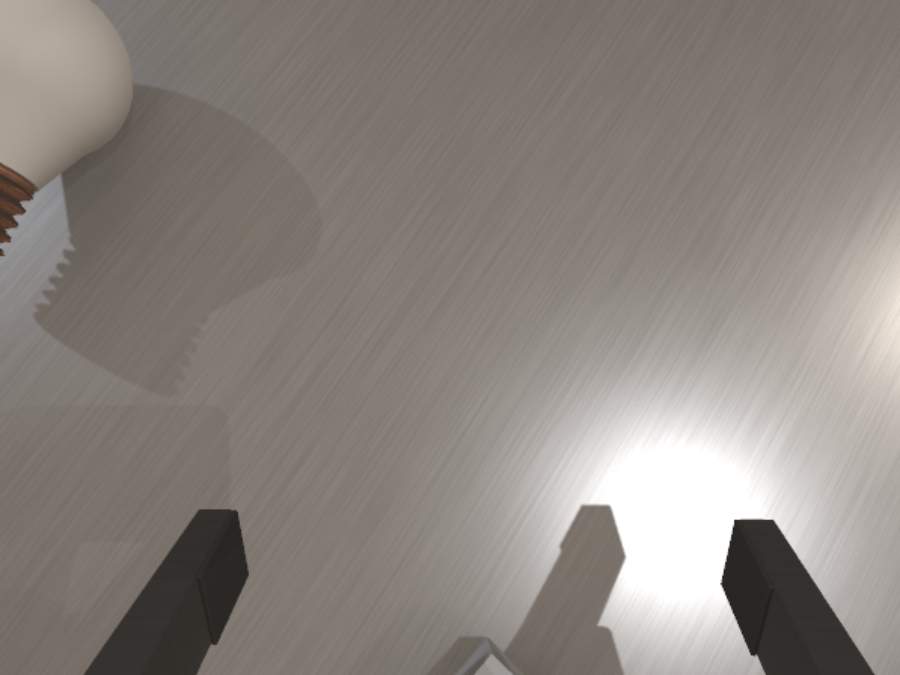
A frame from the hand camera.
wrist-cam fingertip alignment to the point at (291, 645) ... left by 2.0 in, down by 2.0 in
the point at (620, 657)/the point at (786, 430) closer to jaws ... the point at (620, 657)
tool tip to the point at (291, 645) along axis ... 0.8 in
